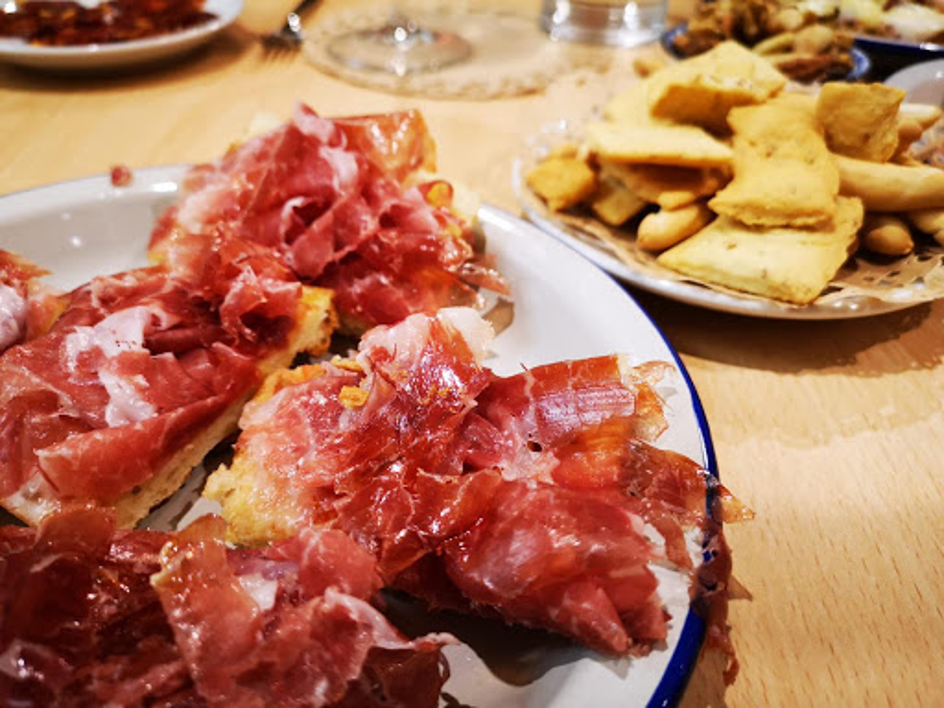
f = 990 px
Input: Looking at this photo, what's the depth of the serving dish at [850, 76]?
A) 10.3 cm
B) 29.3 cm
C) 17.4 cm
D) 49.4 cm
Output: D) 49.4 cm
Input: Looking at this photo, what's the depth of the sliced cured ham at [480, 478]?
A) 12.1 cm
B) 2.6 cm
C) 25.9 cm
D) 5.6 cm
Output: C) 25.9 cm
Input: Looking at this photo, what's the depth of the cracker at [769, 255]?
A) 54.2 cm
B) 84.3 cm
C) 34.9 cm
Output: C) 34.9 cm
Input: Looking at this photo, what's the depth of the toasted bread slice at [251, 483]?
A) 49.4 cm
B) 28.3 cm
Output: B) 28.3 cm
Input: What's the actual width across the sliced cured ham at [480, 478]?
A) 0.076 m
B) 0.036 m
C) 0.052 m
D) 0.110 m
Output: A) 0.076 m
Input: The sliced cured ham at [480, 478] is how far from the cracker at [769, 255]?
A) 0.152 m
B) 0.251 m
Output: A) 0.152 m
